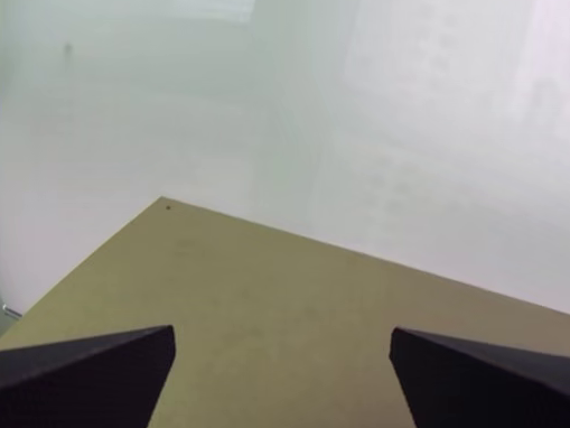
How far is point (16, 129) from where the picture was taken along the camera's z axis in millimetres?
522

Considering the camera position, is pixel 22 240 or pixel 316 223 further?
pixel 22 240

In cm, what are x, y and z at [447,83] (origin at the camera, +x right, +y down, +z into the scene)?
(18.8, -15.5, 40.7)

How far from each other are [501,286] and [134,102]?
0.56 meters

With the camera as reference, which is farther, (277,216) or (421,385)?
(277,216)

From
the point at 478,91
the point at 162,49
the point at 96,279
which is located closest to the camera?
the point at 96,279

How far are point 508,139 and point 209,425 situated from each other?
1.458ft

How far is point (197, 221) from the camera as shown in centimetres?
46.6

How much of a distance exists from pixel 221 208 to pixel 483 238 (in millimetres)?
352

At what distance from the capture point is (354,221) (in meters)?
0.49

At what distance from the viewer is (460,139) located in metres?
0.43

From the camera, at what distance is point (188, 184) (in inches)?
19.94

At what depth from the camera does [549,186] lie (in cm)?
42.4

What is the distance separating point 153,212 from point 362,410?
0.34 m

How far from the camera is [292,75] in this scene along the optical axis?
0.43 meters

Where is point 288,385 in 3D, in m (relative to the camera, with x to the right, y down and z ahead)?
(0.003, 0.129, 0.271)

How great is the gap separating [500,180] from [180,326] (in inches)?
15.97

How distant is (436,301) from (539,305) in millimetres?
220

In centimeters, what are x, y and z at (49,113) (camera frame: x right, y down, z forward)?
(-35.9, -15.9, 50.1)

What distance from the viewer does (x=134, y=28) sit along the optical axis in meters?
0.44

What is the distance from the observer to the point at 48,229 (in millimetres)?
583

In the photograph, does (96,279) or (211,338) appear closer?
(211,338)

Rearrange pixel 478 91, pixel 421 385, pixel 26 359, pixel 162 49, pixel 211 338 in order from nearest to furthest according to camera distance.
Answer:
1. pixel 26 359
2. pixel 421 385
3. pixel 211 338
4. pixel 478 91
5. pixel 162 49
